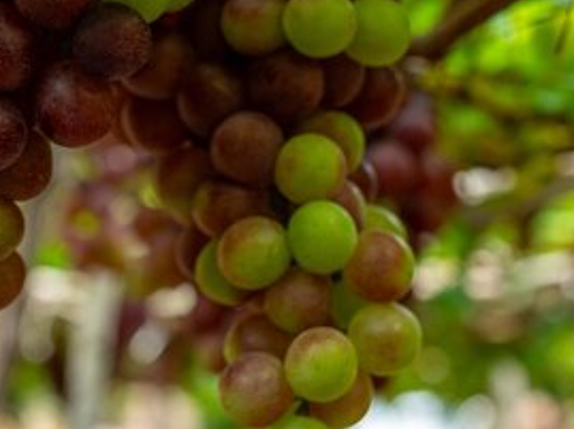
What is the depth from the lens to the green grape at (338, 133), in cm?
59.2
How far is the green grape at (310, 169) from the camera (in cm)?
56.0
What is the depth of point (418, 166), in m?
0.999
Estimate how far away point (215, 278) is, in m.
0.601
